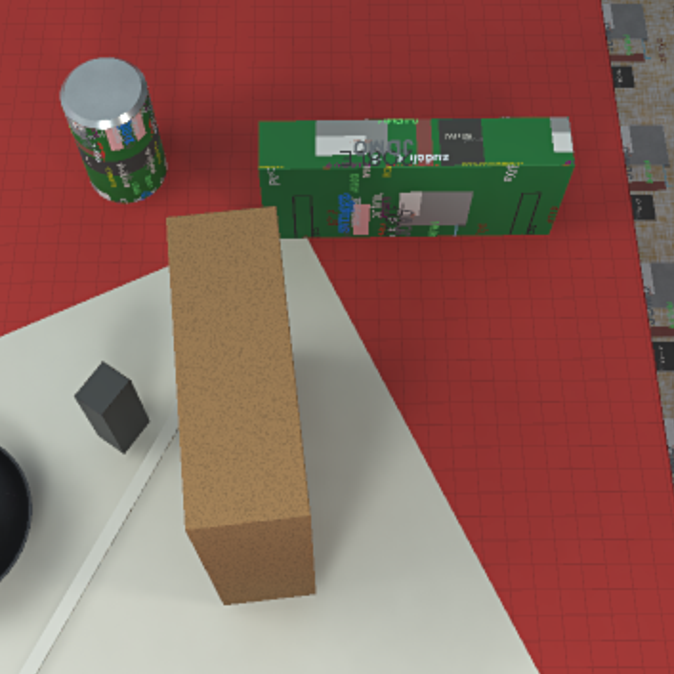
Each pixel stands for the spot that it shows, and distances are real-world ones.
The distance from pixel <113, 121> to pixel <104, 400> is 21 cm.
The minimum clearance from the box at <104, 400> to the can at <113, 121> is 18 cm.
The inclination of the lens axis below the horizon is 68°.
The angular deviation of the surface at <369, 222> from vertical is 0°.
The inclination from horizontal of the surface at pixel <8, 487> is 43°.
